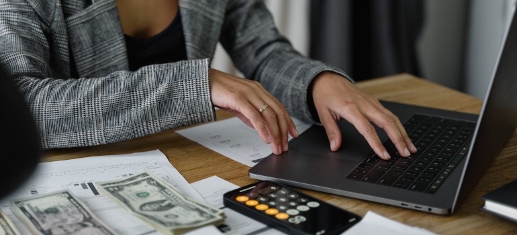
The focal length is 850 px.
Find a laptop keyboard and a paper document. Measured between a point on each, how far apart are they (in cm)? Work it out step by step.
Laptop keyboard: pixel (427, 158), depth ≈ 100.0 cm
Paper document: pixel (233, 139), depth ≈ 112.4 cm
Gap in the image plane ≈ 23.3 cm
Depth gap = 112.4 − 100.0 = 12.4 cm
Total distance = √(gap in the image plane² + depth gap²) = √(23.3² + 12.4²) = 26.4 cm
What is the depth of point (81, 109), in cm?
106.1
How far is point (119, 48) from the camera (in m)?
1.193
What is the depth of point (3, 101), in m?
0.699
